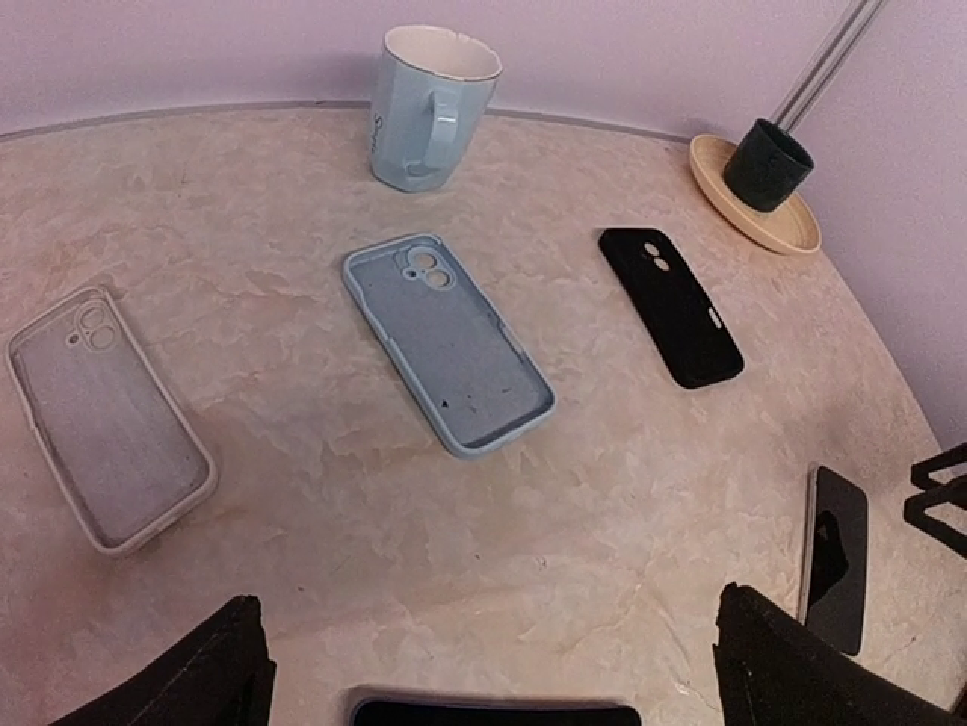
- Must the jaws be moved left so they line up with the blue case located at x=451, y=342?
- yes
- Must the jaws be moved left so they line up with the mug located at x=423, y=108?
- yes
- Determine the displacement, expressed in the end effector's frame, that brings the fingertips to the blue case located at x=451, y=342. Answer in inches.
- left: 0.8 inches, down: 1.7 inches and forward: 9.2 inches
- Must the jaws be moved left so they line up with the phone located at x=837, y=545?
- no
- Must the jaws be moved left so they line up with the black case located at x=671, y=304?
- no
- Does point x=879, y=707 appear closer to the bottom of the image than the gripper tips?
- yes
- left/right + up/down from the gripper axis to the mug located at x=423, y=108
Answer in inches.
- left: 1.5 inches and up: 3.8 inches
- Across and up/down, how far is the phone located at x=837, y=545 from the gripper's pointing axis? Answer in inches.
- right: 10.6 inches and down: 7.2 inches
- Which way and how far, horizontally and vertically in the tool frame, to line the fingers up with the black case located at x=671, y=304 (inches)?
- right: 5.9 inches and down: 2.0 inches
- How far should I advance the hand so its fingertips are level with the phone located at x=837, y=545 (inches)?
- 6.8 inches
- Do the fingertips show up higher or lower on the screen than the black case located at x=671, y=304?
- lower
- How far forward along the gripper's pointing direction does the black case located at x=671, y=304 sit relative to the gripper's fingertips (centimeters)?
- 32.8 centimeters
